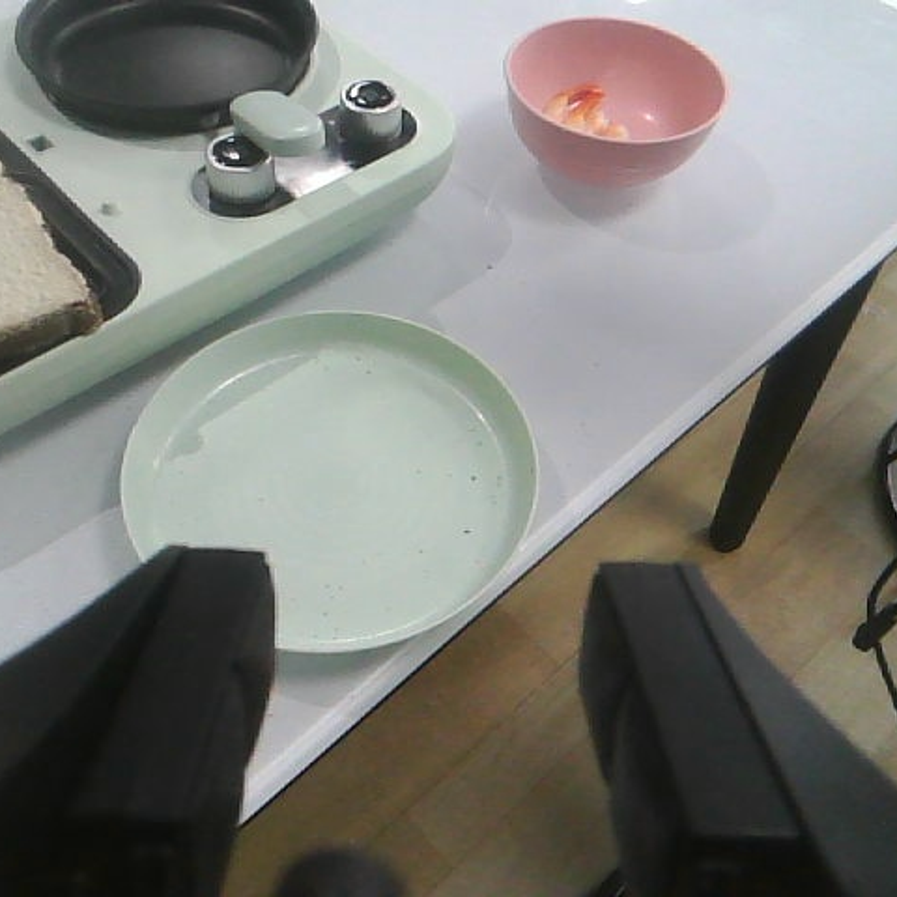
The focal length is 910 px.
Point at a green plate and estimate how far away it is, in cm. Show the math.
Pixel: (344, 443)
Edge pixels: (177, 369), (492, 577)
Span in pixels = √((492 - 177)² + (577 - 369)²) = 377 px
Physical span ≈ 18.1 cm
Depth = focal length × physical span / span in pixels = 910 × 18.1 / 377 = 43.7 cm
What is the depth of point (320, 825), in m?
1.077
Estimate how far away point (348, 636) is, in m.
0.377
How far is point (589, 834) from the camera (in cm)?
108.4
